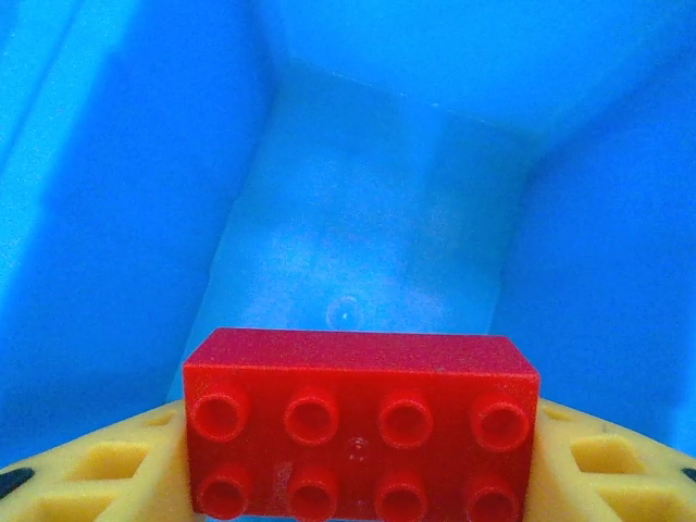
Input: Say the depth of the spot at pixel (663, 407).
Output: 3.6 inches
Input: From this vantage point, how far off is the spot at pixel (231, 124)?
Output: 6.4 inches
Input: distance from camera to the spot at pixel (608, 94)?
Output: 5.9 inches
